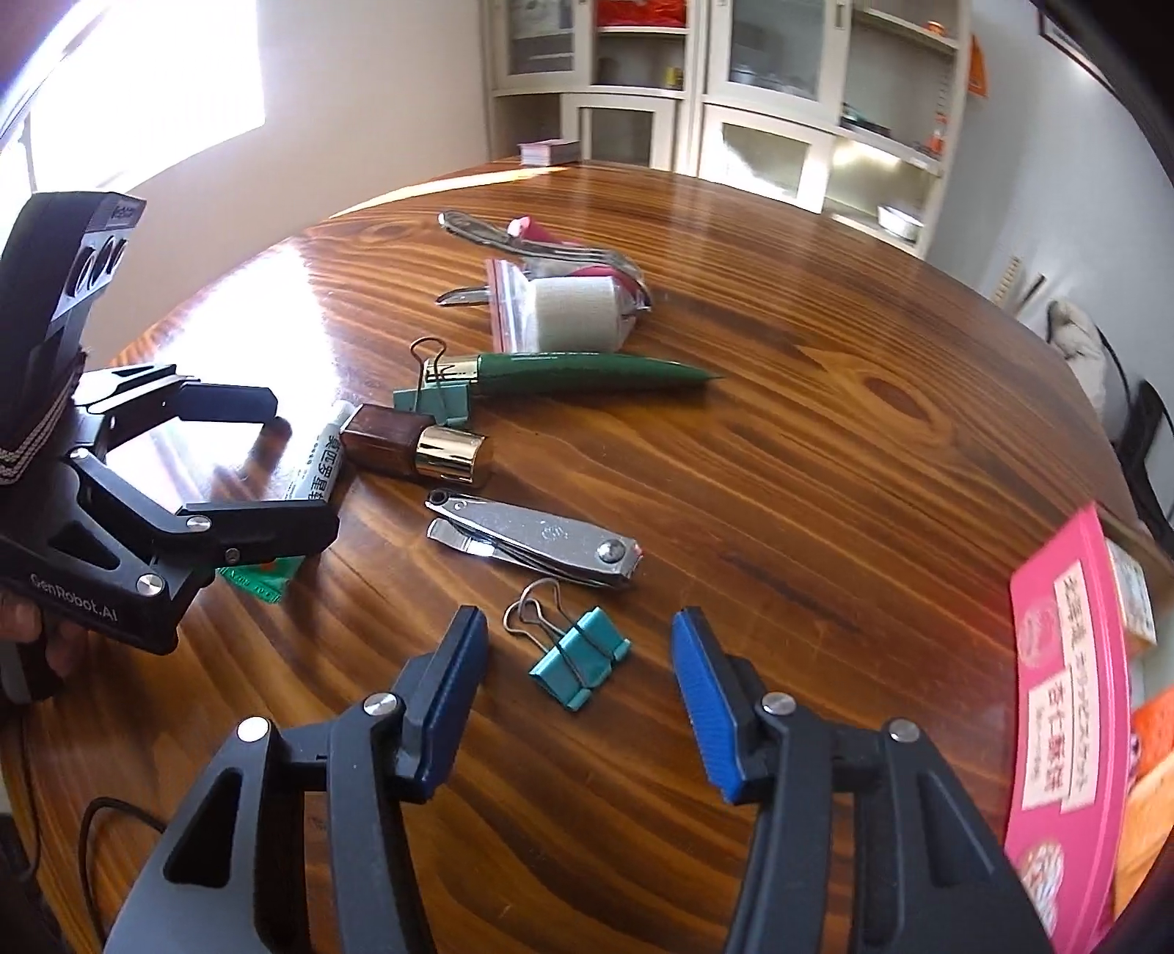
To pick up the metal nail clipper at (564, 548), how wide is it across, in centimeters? 1.8
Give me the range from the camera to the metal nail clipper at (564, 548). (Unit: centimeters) 13.1
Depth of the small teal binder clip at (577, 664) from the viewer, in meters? 0.116
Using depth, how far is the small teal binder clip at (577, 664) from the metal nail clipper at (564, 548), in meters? 0.034
